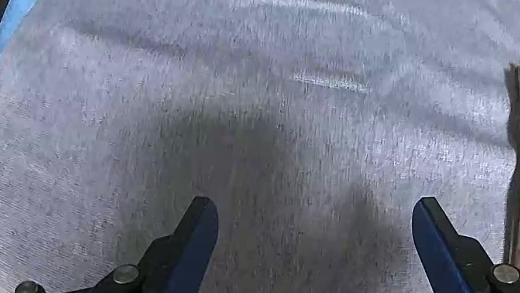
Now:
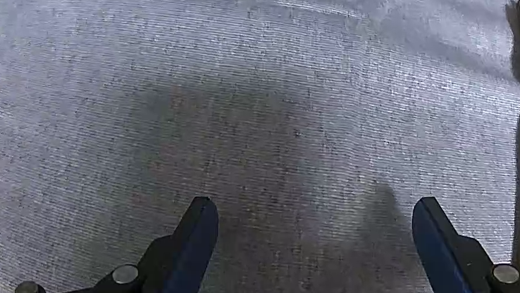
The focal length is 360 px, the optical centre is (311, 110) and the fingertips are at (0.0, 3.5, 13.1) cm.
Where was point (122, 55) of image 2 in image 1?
[151, 122]
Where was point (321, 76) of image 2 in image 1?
[331, 149]
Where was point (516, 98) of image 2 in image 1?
[507, 163]
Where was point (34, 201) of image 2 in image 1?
[72, 251]
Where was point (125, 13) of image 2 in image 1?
[152, 79]
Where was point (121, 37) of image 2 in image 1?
[149, 103]
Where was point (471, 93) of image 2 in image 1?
[465, 160]
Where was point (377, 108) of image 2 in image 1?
[380, 178]
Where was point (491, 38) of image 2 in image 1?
[487, 105]
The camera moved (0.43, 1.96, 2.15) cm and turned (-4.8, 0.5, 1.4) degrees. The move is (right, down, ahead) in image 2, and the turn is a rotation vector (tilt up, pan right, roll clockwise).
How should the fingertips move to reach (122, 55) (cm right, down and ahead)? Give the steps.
In image 1: (151, 122)
Lens distortion: too large to triangulate
Depth ≈ 15.0 cm
Right of the camera ≈ -8.8 cm
Down from the camera ≈ -2.5 cm
Offset = (right, down, depth) − fingertips = (-8.8, -2.5, 15.0) − (0.0, 3.5, 13.1) = (-8.8, -6.0, 1.9) cm
Between the fingers? no
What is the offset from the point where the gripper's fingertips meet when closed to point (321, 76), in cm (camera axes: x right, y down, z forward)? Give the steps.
In image 1: (331, 149)
Lens distortion: small
Without the rotation = (331, 149) rotated by (4.8, -0.5, -1.4) degrees = (328, 118)
Parallax in y = 118 − 76 = 42 px
Pixels from centre = 118 − 110 = 8 px
Depth = (focal length × move down − pixels from centre × move ahead) / parallax = (360 × 1.96 − 8 × 2.15) / 42 = (705.6 − 17.2) / 42 = 688.4 / 42 = 16.4 cm
Right of the camera = (x − centre x) × depth / focal length = (321 − 311) × 16.4 / 360 = 0.5 cm
Down from the camera = (y − centre y) × depth / focal length = (76 − 110) × 16.4 / 360 = -1.5 cm
Offset = (right, down, depth) − fingertips = (0.5, -1.5, 16.4) − (0.0, 3.5, 13.1) = (0.5, -5.0, 3.3) cm
Between the fingers? no
